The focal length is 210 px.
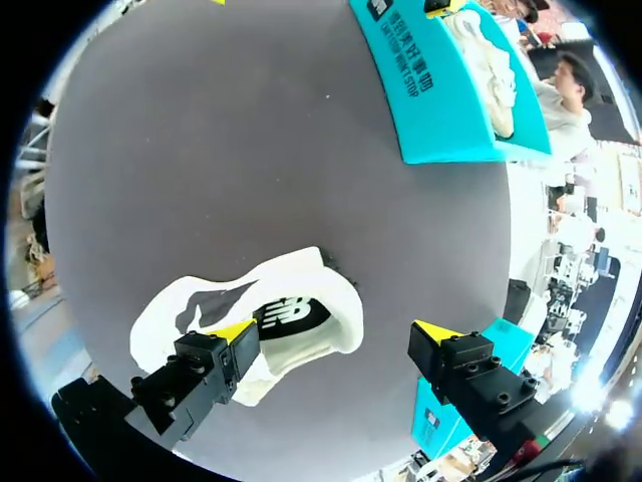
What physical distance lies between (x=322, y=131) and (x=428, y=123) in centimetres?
12.5

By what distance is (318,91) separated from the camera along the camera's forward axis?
0.696 feet

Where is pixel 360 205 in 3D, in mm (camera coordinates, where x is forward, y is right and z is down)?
(254, 31, -51)

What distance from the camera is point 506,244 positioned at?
387 millimetres

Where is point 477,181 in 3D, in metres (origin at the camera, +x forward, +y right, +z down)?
(0.319, 0.270, -0.124)

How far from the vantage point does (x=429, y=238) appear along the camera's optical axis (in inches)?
11.72

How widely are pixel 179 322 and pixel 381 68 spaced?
1.303 feet

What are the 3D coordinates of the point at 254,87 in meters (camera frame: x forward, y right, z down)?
(0.188, -0.097, -0.192)

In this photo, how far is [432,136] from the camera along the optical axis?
0.197 m

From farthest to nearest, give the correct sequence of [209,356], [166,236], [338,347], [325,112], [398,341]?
1. [398,341]
2. [325,112]
3. [166,236]
4. [338,347]
5. [209,356]

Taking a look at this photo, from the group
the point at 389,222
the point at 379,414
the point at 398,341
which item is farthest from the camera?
the point at 379,414

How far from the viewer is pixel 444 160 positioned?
0.243m

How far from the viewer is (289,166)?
0.723ft

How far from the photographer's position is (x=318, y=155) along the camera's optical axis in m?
0.228

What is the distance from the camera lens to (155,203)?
0.577 feet

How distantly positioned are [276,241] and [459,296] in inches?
13.58

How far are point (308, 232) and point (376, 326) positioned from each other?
173 mm

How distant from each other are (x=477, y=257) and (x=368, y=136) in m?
0.309

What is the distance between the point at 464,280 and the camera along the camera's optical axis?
1.135 ft

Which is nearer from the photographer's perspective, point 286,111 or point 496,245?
point 286,111

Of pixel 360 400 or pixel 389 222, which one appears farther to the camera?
pixel 360 400

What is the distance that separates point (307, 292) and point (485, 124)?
216 millimetres

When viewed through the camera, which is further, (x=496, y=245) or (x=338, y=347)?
(x=496, y=245)
